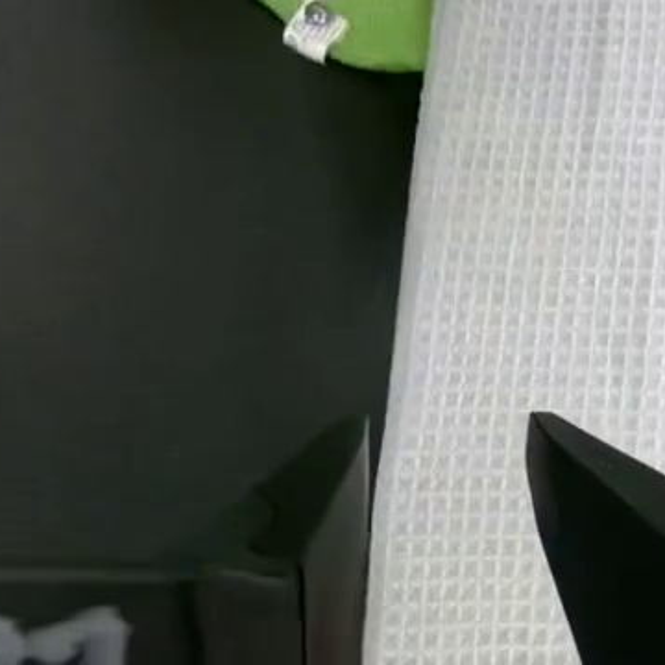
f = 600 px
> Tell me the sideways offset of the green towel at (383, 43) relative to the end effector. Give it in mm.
left 13 millimeters
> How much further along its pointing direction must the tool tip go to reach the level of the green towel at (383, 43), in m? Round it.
0.17 meters
